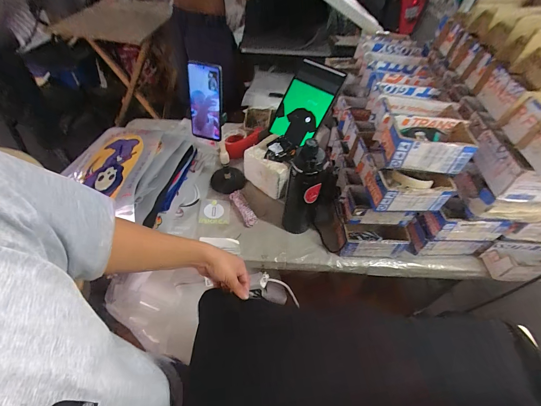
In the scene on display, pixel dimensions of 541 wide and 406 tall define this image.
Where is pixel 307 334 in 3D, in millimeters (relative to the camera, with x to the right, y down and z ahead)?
(75, 264, 552)

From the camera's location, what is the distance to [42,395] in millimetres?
187

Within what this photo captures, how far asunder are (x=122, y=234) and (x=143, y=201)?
1.009 ft

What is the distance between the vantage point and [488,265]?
2.340 ft

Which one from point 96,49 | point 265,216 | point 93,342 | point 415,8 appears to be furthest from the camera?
point 96,49

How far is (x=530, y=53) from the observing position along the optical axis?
0.51 meters

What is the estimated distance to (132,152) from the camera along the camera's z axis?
2.542 feet

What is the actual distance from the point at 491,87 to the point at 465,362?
22.24 inches

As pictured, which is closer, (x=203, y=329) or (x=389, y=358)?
(x=389, y=358)

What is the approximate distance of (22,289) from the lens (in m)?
0.20

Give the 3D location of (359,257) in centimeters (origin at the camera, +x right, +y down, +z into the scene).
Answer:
(23.3, 14.2, 72.4)

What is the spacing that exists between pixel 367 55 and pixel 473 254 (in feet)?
2.09

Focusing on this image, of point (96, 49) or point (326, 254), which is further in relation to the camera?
point (96, 49)

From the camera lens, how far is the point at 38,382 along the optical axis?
18.5 cm

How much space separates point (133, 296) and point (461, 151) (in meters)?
0.99

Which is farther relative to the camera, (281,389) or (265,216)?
(265,216)

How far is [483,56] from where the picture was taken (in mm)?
641

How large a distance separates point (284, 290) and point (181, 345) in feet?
1.08

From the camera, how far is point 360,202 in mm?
689

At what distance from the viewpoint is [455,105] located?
2.086 feet

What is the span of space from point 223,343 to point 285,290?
255mm

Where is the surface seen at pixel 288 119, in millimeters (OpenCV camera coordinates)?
(60, -276, 908)

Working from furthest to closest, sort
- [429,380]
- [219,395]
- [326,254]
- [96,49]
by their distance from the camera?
1. [96,49]
2. [326,254]
3. [219,395]
4. [429,380]
